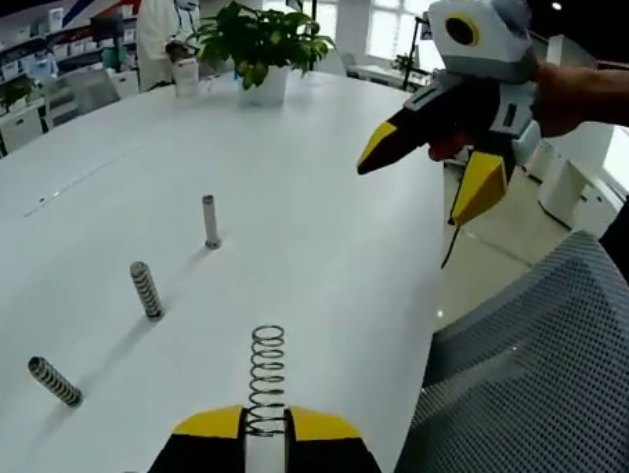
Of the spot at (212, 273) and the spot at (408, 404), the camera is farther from the spot at (212, 273).
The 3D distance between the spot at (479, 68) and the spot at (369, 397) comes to 0.262 metres.
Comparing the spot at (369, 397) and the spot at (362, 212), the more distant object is the spot at (362, 212).
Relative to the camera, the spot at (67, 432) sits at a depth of 0.116 metres.
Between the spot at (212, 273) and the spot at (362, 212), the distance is 0.212 metres.
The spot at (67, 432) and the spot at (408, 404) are 0.261 metres apart.
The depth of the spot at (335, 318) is 0.244 metres.
